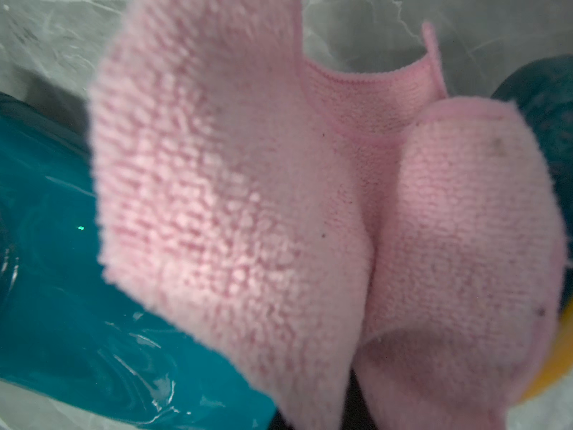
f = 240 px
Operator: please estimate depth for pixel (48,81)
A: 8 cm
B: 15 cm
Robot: B
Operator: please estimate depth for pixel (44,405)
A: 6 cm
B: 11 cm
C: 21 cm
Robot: C
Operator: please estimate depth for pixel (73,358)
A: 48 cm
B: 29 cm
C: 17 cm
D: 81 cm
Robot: C
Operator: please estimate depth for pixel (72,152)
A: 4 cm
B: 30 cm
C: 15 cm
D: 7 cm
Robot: C
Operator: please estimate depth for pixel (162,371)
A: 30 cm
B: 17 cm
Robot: B
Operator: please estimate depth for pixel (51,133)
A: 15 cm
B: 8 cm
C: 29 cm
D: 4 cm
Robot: A
